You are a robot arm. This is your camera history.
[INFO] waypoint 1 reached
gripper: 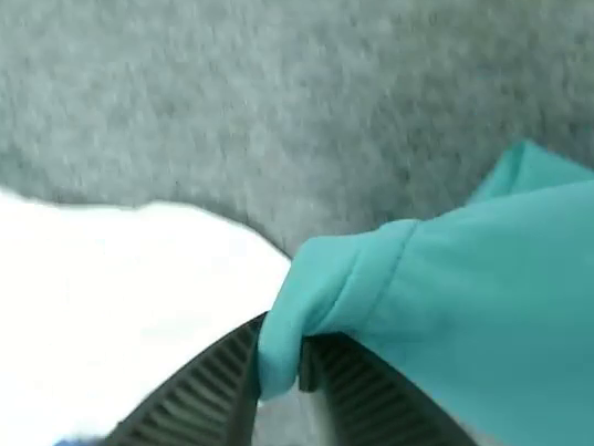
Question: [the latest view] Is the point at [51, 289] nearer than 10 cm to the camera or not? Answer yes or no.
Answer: no

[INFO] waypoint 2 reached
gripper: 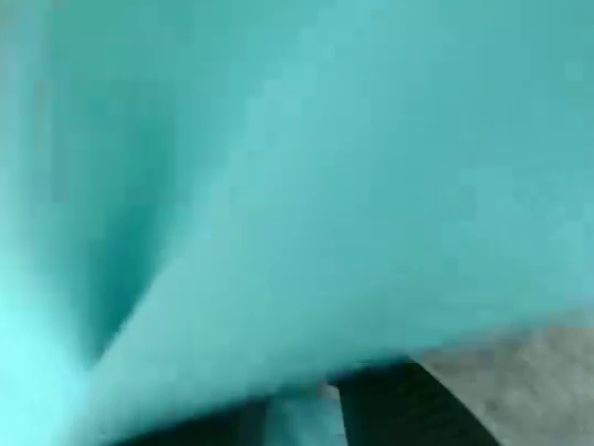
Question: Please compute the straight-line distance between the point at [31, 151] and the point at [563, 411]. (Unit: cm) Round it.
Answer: approximately 16 cm

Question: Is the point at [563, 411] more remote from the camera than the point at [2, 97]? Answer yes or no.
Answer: yes

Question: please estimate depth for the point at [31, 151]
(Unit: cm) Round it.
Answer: approximately 11 cm

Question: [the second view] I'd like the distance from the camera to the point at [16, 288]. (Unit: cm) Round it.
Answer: approximately 12 cm

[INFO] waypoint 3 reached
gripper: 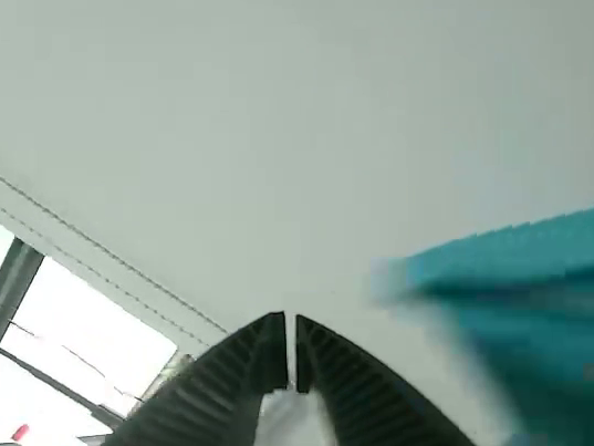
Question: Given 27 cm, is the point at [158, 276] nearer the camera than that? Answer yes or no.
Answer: no

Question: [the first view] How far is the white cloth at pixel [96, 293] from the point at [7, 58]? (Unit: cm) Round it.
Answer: approximately 13 cm

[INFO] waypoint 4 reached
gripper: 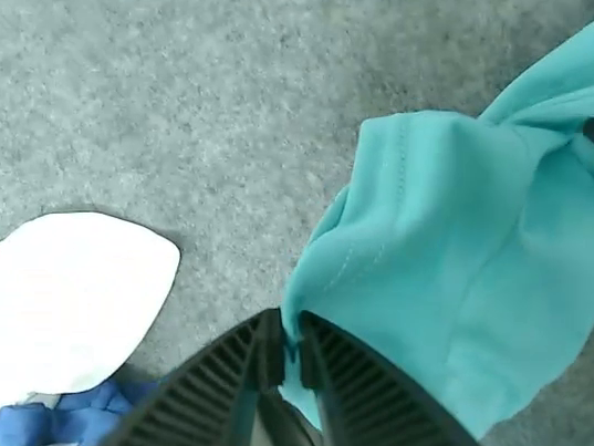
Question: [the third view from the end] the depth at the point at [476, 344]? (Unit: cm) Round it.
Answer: approximately 13 cm

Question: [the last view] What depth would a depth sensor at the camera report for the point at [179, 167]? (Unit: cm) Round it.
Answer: approximately 28 cm

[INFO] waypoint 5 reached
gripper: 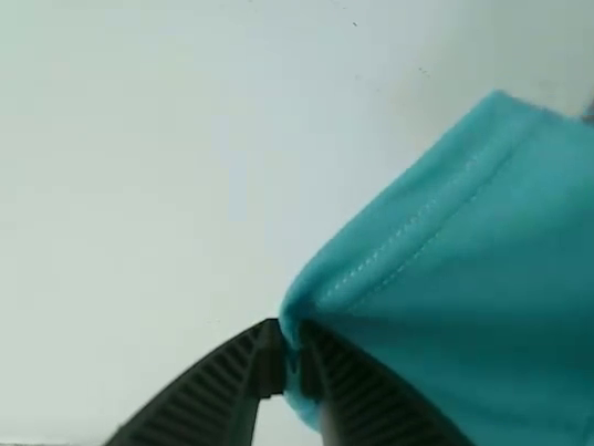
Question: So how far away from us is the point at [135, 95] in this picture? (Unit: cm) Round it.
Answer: approximately 25 cm

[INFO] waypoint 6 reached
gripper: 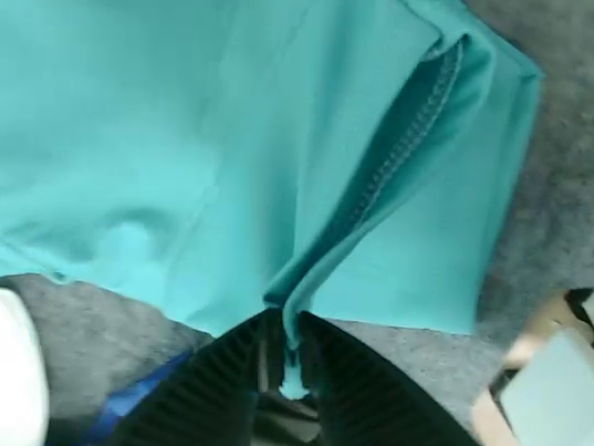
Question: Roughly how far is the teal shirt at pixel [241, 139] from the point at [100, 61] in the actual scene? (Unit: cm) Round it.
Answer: approximately 6 cm

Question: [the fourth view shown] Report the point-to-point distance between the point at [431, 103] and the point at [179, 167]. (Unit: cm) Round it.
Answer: approximately 14 cm

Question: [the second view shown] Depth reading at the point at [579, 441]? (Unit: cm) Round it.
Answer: approximately 15 cm

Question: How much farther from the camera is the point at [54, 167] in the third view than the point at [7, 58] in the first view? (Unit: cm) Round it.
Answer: 21 cm

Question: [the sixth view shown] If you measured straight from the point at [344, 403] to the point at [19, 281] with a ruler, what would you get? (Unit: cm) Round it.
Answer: approximately 19 cm

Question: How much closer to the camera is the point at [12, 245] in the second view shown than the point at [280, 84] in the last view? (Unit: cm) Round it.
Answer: 5 cm

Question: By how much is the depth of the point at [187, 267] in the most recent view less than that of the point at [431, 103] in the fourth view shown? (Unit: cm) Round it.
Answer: 5 cm

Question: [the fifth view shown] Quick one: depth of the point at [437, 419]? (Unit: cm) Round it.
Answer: approximately 9 cm

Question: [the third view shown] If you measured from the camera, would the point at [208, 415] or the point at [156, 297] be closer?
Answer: the point at [208, 415]

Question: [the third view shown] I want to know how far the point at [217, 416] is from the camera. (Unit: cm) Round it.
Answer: approximately 9 cm

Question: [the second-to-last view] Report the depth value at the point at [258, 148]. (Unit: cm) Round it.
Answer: approximately 29 cm

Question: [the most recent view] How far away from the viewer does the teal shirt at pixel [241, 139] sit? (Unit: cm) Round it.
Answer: approximately 18 cm

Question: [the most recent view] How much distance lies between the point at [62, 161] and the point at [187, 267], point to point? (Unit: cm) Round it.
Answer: approximately 6 cm

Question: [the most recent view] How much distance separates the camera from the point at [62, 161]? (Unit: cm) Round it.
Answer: approximately 19 cm

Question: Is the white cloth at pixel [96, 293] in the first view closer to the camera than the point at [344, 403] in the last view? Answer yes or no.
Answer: no

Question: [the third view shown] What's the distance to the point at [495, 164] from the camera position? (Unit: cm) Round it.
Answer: approximately 40 cm

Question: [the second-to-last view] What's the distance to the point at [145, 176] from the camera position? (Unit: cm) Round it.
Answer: approximately 28 cm

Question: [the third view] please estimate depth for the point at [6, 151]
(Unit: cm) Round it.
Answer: approximately 46 cm

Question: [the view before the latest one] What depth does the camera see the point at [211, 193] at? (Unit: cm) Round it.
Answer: approximately 30 cm

